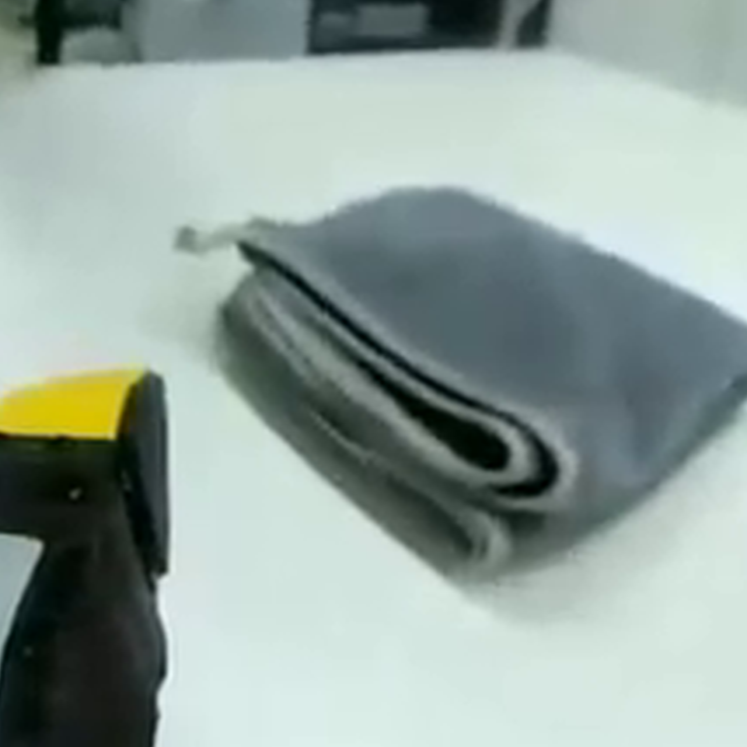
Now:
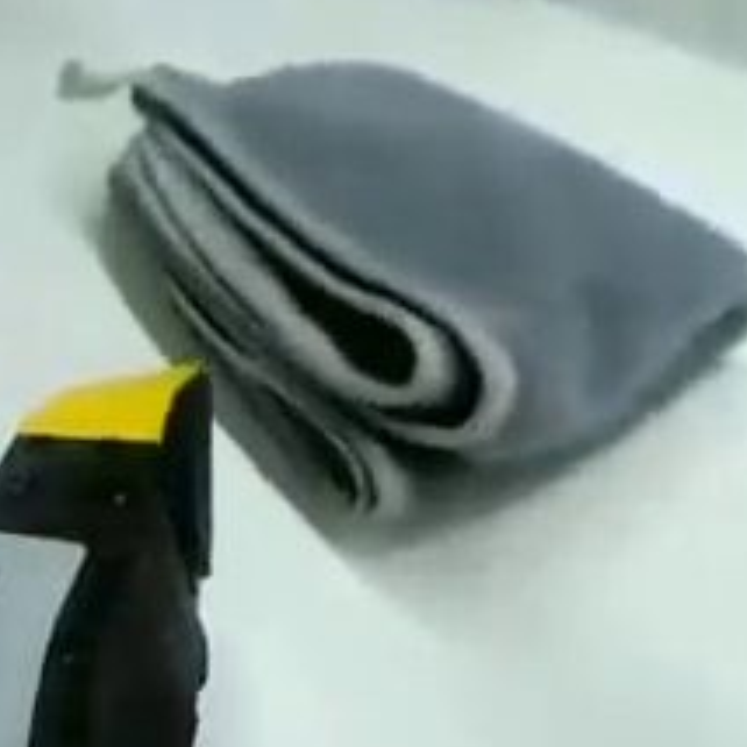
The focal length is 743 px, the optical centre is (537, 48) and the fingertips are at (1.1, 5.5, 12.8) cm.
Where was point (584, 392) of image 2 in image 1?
[630, 459]
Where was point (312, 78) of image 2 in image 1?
[381, 208]
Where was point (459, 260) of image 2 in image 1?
[517, 360]
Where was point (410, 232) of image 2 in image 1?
[478, 341]
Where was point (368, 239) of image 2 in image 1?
[449, 354]
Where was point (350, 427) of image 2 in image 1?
[460, 501]
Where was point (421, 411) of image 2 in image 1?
[511, 487]
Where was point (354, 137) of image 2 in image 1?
[422, 259]
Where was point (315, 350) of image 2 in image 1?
[425, 446]
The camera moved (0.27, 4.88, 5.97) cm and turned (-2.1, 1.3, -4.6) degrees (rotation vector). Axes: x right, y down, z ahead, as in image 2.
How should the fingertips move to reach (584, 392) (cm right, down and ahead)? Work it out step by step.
Match in image 1: (630, 459)
Lens distortion: too large to triangulate
Estimated depth ≈ 17.5 cm
Right of the camera ≈ 1.2 cm
Down from the camera ≈ 8.8 cm
Offset = (right, down, depth) − fingertips = (1.2, 8.8, 17.5) − (1.1, 5.5, 12.8) = (0.1, 3.3, 4.7) cm
Between the fingers? no
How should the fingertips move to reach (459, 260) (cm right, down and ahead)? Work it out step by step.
Match in image 1: (517, 360)
Lens distortion: too large to triangulate
Estimated depth ≈ 20.9 cm
Right of the camera ≈ -2.3 cm
Down from the camera ≈ 6.2 cm
Offset = (right, down, depth) − fingertips = (-2.3, 6.2, 20.9) − (1.1, 5.5, 12.8) = (-3.4, 0.7, 8.1) cm
Between the fingers? no
